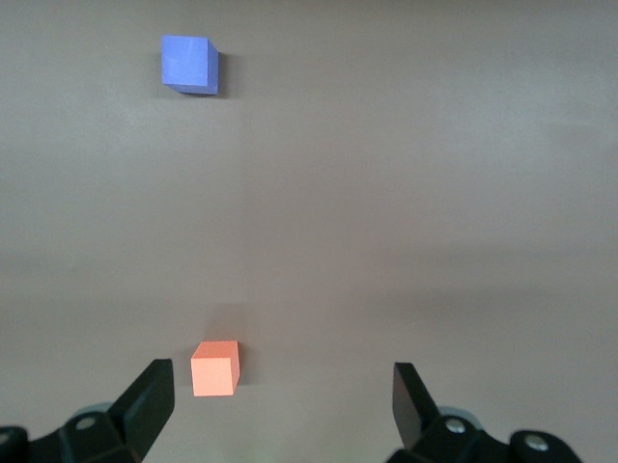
Input: Which one is closer up, the point at [103, 442] or the point at [242, 159]?
Output: the point at [103, 442]
Input: Please tell me the depth of the point at [363, 216] as seen from the camera.
Output: approx. 23.1 in
Input: distance camera the point at [28, 131]
Output: approx. 21.8 in
Input: How much distance separates the camera from the point at [559, 226]?
Output: approx. 23.5 in
Input: Tell me the distance from the viewpoint to the point at [90, 41].
Output: approx. 21.0 in
Input: What's the z-distance of the point at [492, 93] from the camera?
Output: approx. 22.0 in
Input: Based on this photo, what's the distance between the point at [28, 131] and the point at [103, 442]?
Output: approx. 24.4 in
